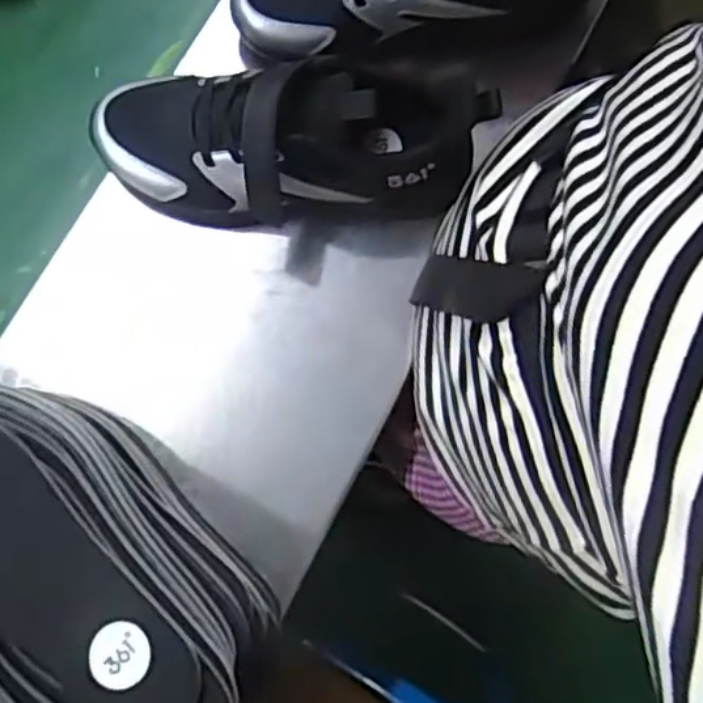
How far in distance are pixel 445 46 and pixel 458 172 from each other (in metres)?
0.116

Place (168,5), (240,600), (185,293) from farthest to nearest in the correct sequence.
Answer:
(185,293) → (168,5) → (240,600)

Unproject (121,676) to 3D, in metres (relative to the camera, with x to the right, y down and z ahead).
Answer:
(-0.105, 0.142, 0.377)

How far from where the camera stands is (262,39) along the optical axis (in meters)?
0.482

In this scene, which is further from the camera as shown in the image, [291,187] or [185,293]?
[185,293]

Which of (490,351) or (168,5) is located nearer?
(490,351)

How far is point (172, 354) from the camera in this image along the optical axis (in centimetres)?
118.7

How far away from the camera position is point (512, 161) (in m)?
0.432

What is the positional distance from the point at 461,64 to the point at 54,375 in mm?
812

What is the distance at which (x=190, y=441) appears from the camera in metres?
1.234

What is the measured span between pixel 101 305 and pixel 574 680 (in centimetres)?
75.8

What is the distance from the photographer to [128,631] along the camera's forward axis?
0.380 metres

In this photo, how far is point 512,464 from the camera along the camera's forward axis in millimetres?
417

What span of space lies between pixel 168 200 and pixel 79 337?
0.719 m

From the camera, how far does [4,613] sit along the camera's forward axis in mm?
389

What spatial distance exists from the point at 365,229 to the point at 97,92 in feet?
0.702

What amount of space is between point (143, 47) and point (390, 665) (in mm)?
773

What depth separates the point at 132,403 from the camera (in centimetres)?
119.8

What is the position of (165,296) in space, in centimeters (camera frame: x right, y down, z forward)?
(-27.5, -8.3, 115.0)

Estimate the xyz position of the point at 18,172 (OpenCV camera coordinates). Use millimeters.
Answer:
(-235, -126, 529)

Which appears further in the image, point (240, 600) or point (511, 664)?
point (511, 664)

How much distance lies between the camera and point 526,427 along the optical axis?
0.395 meters

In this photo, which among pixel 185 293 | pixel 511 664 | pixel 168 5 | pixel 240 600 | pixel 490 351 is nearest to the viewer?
pixel 490 351
